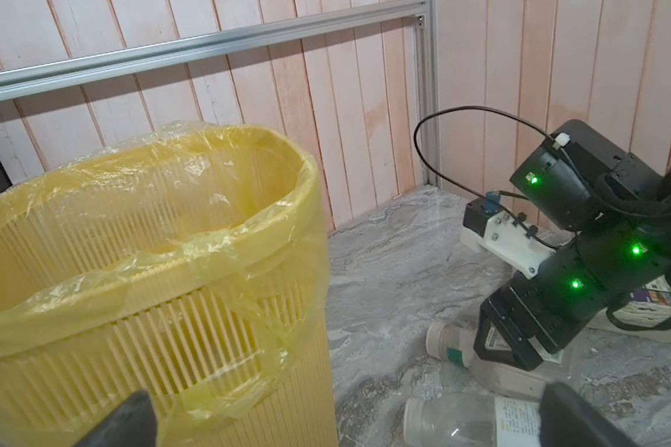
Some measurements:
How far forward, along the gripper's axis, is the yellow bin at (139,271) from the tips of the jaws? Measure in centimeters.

9.8cm

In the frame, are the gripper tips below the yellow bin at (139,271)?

yes

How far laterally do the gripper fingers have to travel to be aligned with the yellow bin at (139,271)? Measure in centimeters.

left 10.3cm

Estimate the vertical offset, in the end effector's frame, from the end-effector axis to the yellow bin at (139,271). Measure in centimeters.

down 3.7cm

